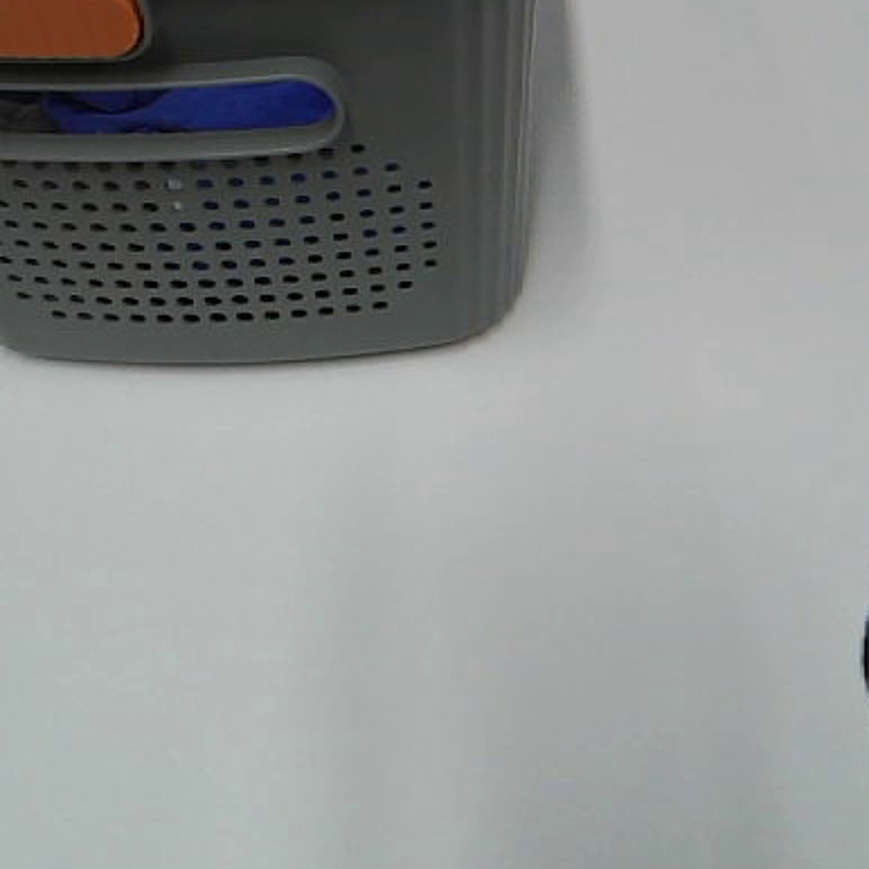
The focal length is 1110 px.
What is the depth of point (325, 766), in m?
0.35
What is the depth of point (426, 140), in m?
0.35
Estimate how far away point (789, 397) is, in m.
0.43
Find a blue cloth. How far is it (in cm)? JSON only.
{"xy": [284, 104], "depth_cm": 34.6}
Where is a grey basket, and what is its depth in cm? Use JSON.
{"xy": [370, 230], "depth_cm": 38.6}
